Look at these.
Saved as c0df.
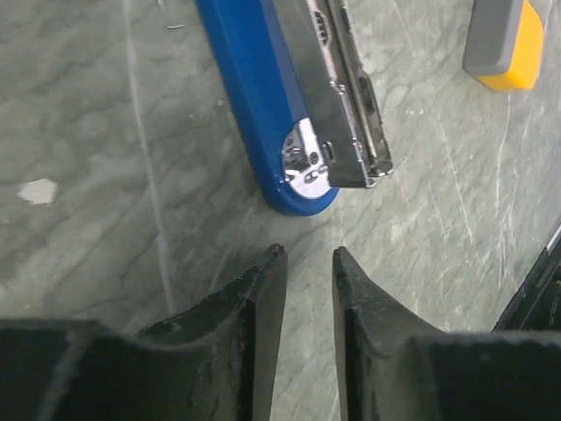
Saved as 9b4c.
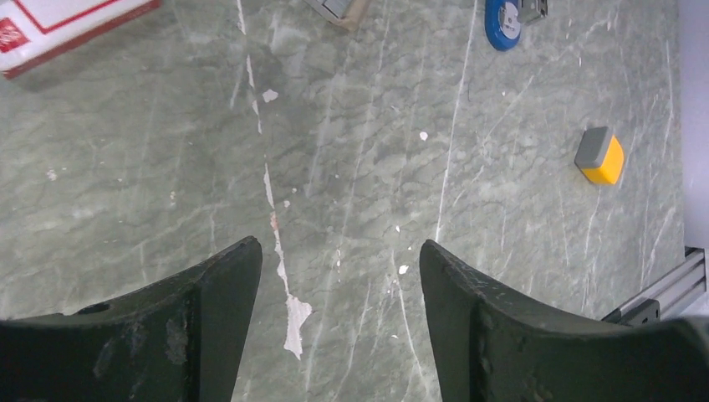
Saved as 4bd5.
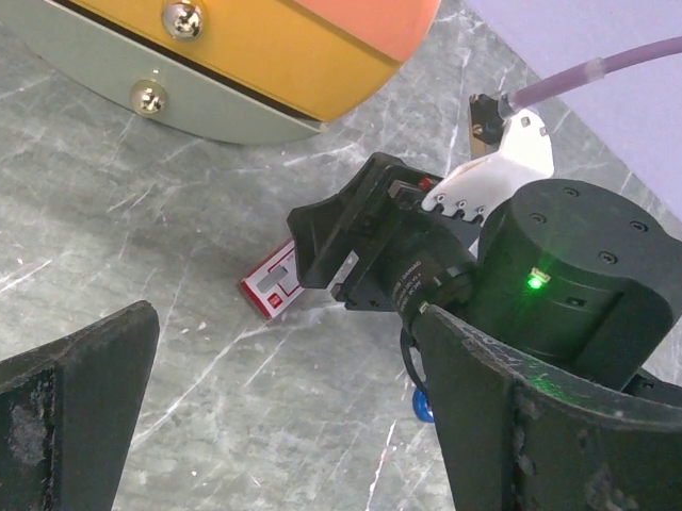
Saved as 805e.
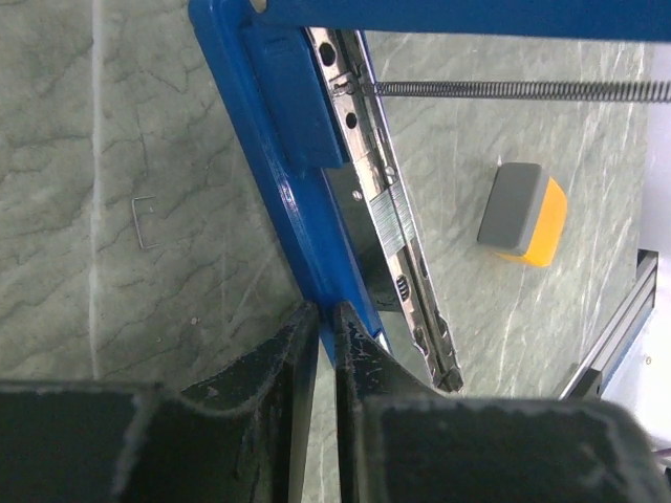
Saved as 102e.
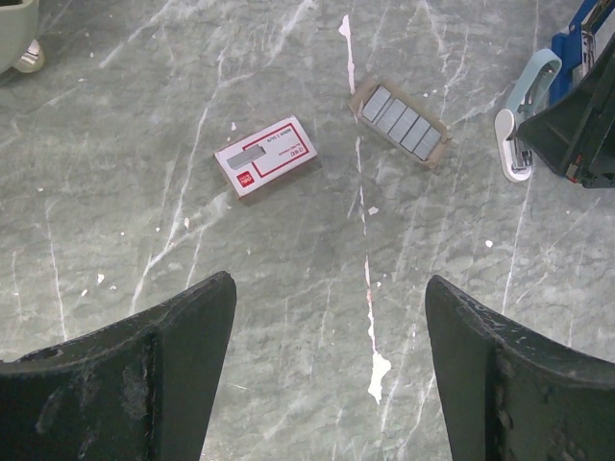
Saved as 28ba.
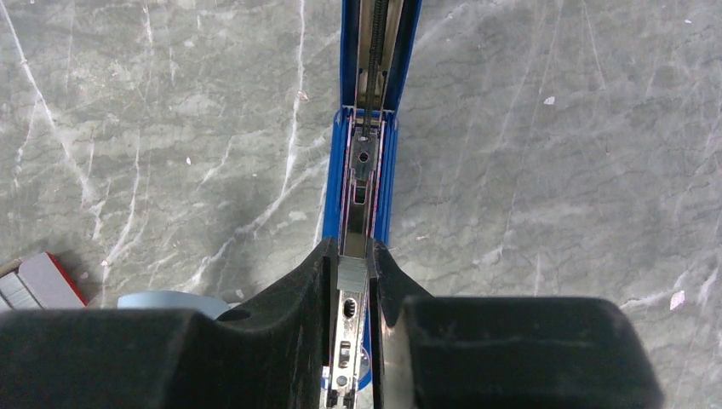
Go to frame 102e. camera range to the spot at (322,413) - 0.308m
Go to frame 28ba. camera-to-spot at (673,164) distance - 0.192m
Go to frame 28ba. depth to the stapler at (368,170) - 0.164m
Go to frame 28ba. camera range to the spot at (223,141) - 0.188m
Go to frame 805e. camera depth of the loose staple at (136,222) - 0.109m
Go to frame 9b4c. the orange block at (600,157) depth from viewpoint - 0.344m
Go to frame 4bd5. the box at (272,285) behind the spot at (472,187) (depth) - 0.096m
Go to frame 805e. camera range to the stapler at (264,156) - 0.124m
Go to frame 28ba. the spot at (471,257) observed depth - 0.199m
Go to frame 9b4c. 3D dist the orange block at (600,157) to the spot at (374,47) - 0.257m
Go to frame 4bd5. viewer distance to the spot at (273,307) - 0.350m
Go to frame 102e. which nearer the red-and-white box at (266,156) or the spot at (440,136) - the red-and-white box at (266,156)
